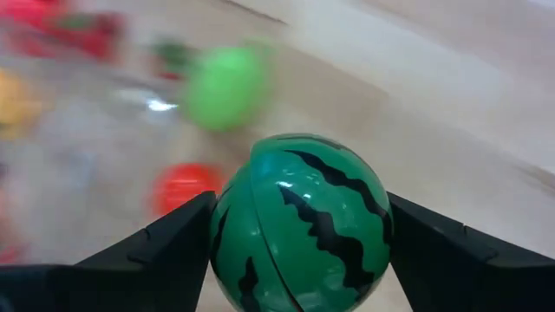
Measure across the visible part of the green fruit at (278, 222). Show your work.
Actual span: about 5.5 cm
Edge pixels: (210, 223), (392, 222)
Span in pixels = sqrt((392 - 210)^2 + (223 - 222)^2) = 182 px
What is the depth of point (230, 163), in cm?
24.3
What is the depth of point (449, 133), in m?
0.191
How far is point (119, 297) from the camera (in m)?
0.048
